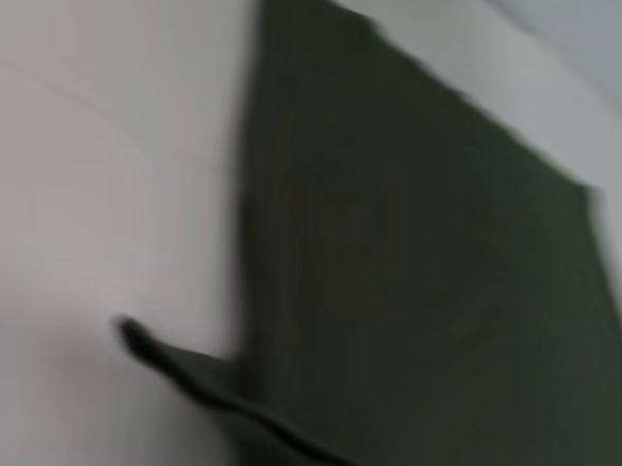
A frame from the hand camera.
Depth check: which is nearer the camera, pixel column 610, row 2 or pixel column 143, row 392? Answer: Pixel column 143, row 392 is closer to the camera.
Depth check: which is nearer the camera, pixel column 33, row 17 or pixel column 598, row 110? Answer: Pixel column 33, row 17 is closer to the camera.
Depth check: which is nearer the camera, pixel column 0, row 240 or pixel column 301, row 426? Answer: Pixel column 0, row 240 is closer to the camera.
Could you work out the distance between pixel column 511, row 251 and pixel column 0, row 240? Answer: Best guess: 463 millimeters.
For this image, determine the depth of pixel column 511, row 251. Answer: Depth: 609 millimeters.
